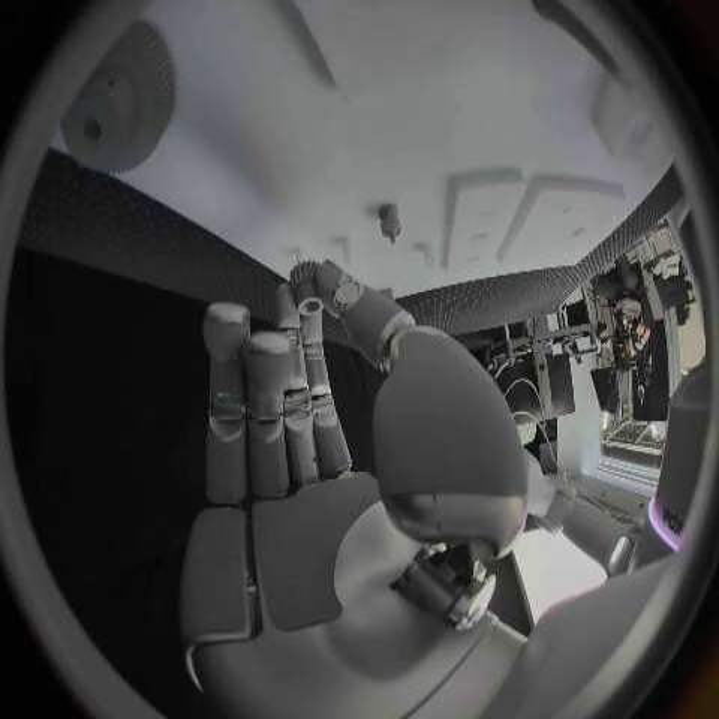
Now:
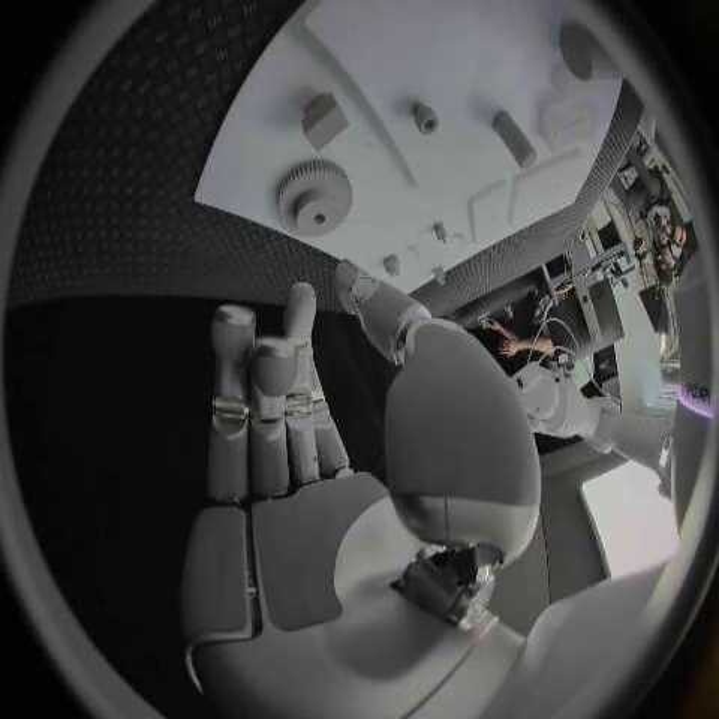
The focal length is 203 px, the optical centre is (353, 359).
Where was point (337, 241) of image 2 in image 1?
[194, 195]
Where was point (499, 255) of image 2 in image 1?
[471, 298]
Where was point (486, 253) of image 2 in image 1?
[455, 290]
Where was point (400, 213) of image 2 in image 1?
[309, 157]
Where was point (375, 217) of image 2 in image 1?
[254, 155]
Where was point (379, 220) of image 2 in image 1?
[265, 164]
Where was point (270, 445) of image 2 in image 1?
moved
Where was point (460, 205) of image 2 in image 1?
[434, 187]
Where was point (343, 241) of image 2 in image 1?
[205, 197]
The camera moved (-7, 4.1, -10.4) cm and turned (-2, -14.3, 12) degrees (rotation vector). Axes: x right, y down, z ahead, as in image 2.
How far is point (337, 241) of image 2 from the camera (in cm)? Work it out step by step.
Match in image 1: (194, 195)
Lens distortion: too large to triangulate
Depth by eye ≈ 20.9 cm
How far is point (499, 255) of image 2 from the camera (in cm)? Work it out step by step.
Match in image 1: (471, 298)
Lens distortion: too large to triangulate
Depth by eye ≈ 36.1 cm
